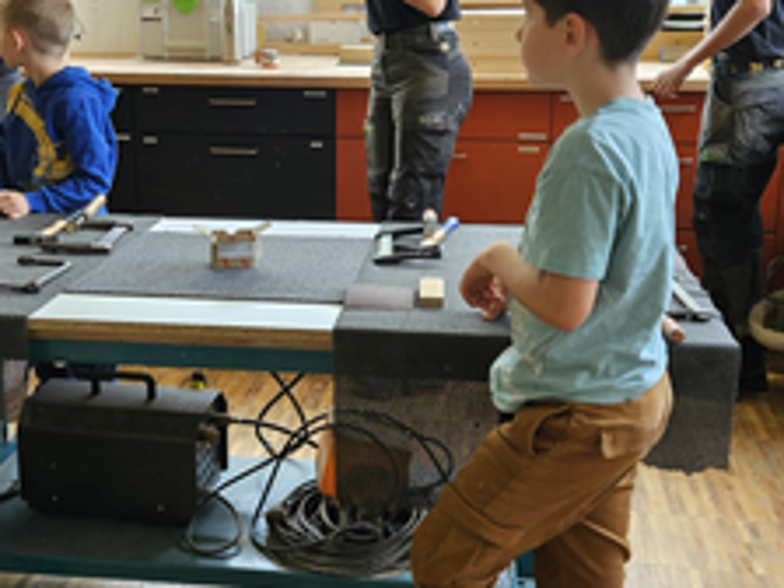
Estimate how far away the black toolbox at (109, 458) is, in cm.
215.2
